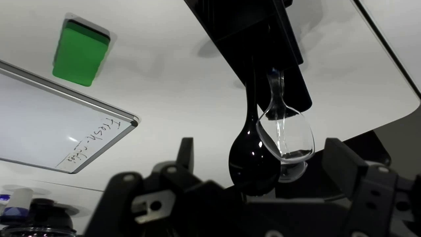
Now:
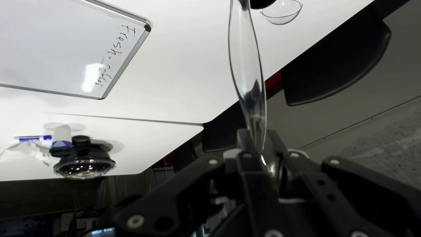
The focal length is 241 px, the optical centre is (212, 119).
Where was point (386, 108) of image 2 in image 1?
hidden
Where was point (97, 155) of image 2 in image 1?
[57, 222]
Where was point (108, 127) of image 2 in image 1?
[76, 196]
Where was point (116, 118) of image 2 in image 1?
[87, 189]
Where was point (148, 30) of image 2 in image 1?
[135, 125]
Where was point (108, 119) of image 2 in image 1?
[78, 189]
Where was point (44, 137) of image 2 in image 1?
[1, 197]
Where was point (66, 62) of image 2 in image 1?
[37, 139]
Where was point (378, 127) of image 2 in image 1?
hidden
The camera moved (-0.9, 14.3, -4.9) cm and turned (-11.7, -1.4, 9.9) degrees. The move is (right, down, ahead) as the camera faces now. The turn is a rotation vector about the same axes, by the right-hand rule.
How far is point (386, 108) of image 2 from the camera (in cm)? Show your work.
Same point in image 1: hidden, so can't triangulate
Estimated depth ≈ 184.6 cm
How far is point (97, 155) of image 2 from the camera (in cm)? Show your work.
Same point in image 1: (57, 222)
Lens distortion: small
Without the rotation = (57, 222) rotated by (11.7, 1.4, -9.9) degrees = (90, 189)
Disparity in y = 189 − 155 = 34 px
Pixels from centre = 189 − 119 = 70 px
Depth = (focal length × move down − pixels from centre × move ahead) / disparity = (241 × 14.3 − 70 × (-4.9)) / 34 = (3446.3 − (-343)) / 34 = 3789.3 / 34 = 111.5 cm
